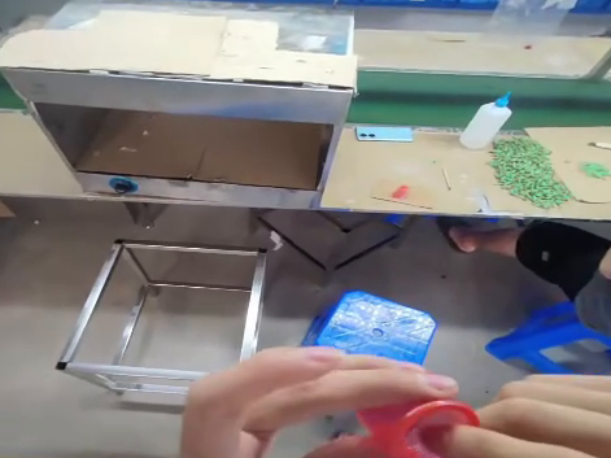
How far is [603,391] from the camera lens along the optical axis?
0.513 feet

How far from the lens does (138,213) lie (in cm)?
171.0

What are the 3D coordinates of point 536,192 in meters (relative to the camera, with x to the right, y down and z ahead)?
(0.596, -0.118, 1.142)

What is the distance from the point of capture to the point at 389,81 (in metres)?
1.525

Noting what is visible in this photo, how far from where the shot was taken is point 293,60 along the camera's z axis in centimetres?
74.6

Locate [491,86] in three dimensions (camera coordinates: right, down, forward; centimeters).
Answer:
(65.2, -66.4, 159.8)

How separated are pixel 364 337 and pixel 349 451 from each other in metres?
0.945

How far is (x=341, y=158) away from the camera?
1155 mm

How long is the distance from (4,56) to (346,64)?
0.589 metres

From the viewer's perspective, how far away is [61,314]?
1.471 meters

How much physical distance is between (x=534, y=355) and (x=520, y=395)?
1515mm

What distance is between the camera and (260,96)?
0.712 m

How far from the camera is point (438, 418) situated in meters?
0.138

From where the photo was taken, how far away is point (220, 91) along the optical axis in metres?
0.706

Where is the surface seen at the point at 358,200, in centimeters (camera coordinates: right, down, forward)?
(12.1, -8.5, 102.1)
